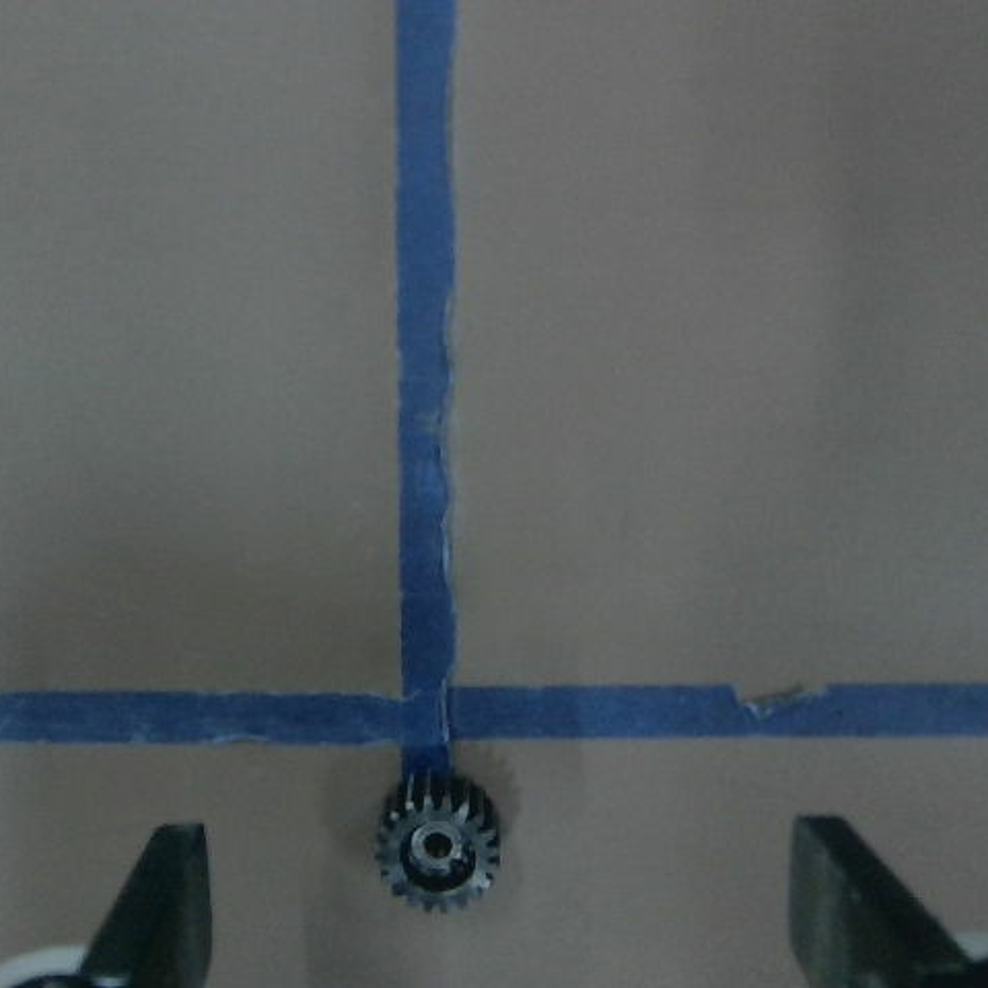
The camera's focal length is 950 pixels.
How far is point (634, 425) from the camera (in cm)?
16.6
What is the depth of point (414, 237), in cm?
16.3
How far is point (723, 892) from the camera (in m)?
0.18
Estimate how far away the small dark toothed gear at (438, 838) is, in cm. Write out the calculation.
True size ≈ 2.3 cm
Endpoints: (438, 777), (438, 908)
Size in the image = 908 − 777 = 131 px
Distance = focal length × true size / size in the image = 950 × 2.3 / 131 = 16.7 cm
